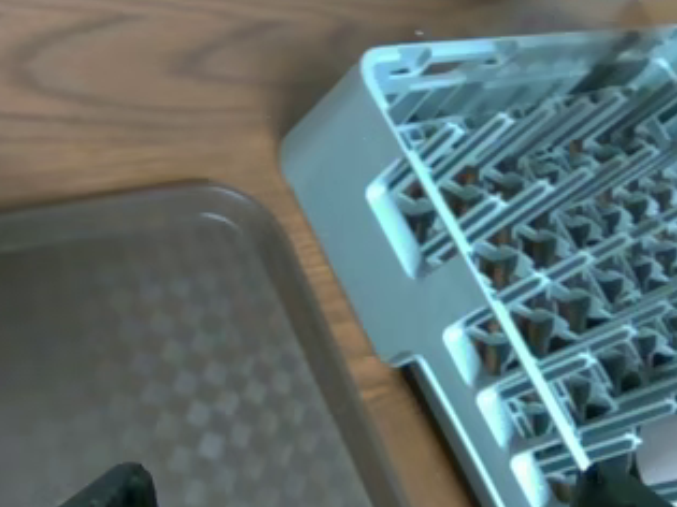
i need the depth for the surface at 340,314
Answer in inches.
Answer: about 17.5 inches
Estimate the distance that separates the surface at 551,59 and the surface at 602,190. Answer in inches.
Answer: about 5.3 inches
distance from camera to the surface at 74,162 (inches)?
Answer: about 15.7 inches
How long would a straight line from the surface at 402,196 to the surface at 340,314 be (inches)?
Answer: about 3.5 inches
